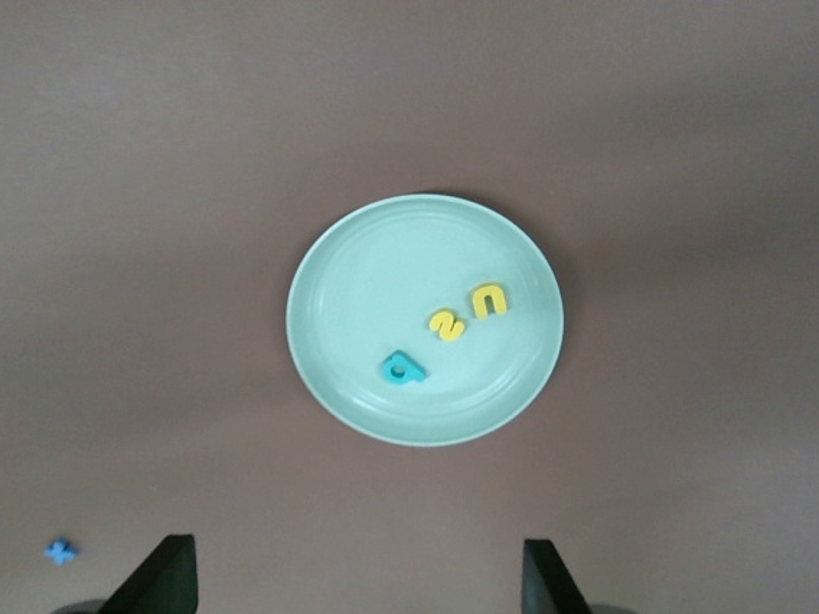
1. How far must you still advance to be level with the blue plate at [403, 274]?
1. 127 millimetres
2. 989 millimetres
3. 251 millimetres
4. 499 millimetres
3
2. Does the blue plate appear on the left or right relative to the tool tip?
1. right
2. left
1
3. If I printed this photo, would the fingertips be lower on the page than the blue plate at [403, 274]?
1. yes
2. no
1
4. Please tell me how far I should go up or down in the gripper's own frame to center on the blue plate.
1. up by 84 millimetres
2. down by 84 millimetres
1
